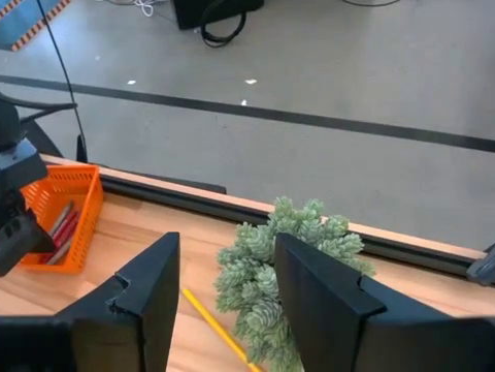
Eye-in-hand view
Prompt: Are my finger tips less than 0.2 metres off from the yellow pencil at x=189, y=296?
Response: No

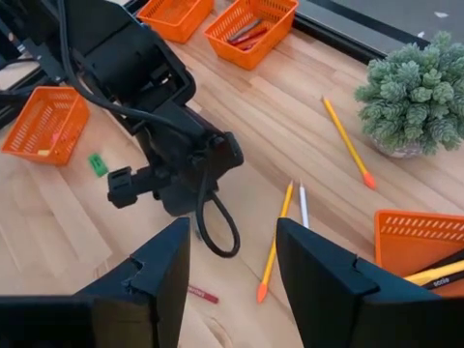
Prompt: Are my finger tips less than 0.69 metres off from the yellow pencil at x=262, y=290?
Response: Yes

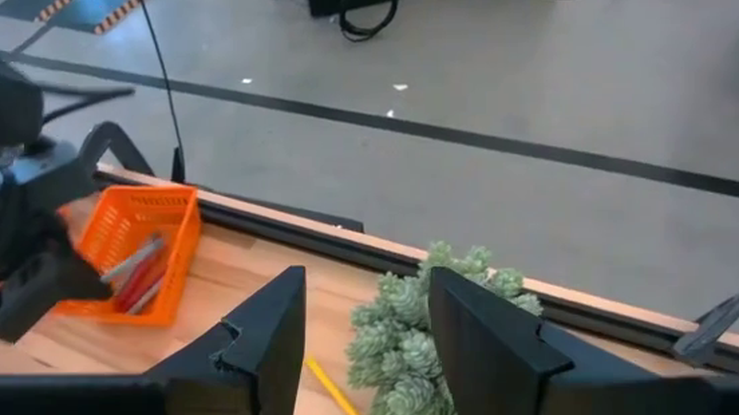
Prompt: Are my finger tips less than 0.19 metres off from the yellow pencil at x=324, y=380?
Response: No

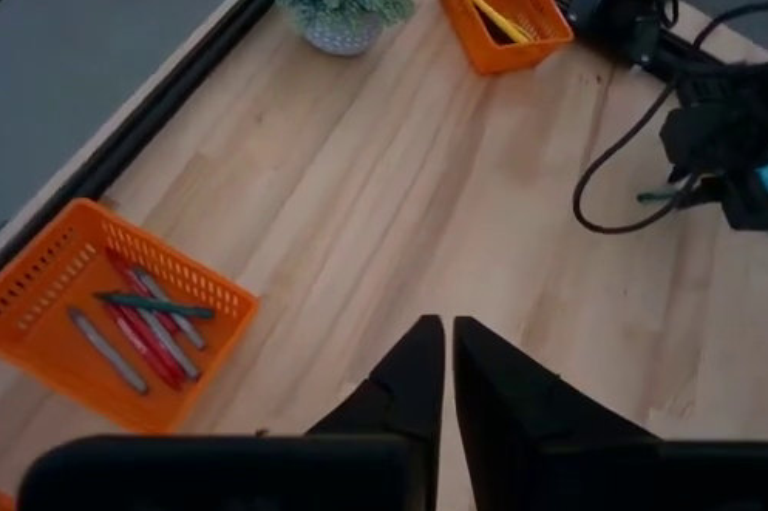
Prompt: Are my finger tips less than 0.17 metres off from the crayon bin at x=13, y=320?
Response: No

